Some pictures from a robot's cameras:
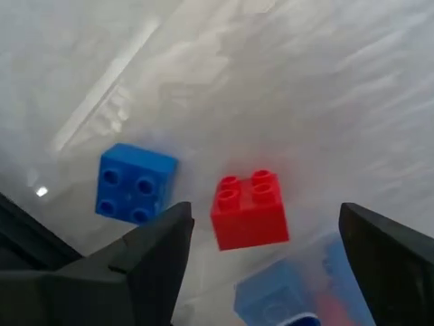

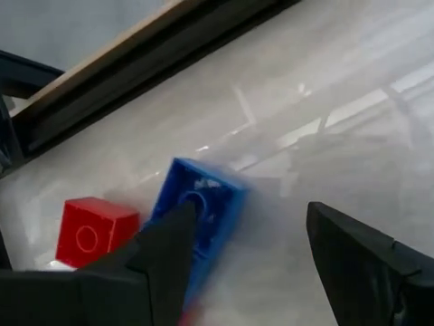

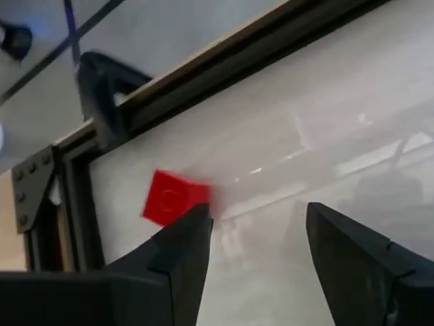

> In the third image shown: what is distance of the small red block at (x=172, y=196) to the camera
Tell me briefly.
Estimated at 18.2 centimetres.
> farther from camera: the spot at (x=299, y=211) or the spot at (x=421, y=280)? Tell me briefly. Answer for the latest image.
Probably the spot at (x=299, y=211).
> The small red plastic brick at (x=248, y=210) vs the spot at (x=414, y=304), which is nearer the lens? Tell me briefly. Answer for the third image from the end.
The spot at (x=414, y=304), by the look of it.
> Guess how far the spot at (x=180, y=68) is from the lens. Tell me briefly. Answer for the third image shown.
Estimated at 20.2 centimetres.
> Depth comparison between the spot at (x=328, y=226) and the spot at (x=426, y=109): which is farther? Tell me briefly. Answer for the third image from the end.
The spot at (x=328, y=226) is farther.
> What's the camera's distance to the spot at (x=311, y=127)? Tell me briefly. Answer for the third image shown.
Close to 16.6 centimetres.
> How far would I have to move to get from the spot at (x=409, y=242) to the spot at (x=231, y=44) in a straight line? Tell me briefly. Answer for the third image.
roughly 15.1 centimetres
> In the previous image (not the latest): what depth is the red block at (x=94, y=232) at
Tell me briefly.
About 14.0 centimetres.
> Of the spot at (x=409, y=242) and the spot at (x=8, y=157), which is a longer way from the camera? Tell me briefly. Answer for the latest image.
The more distant is the spot at (x=8, y=157).
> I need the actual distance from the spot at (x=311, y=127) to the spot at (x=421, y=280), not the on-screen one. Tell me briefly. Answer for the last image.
It's about 12.1 centimetres.
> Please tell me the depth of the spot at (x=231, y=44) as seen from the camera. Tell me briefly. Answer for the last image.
About 18.9 centimetres.
